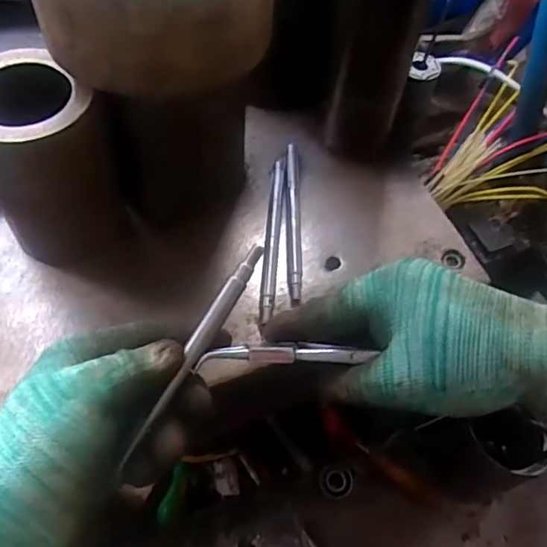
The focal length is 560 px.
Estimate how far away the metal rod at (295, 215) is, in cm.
48.3
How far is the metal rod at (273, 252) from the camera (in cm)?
47.1
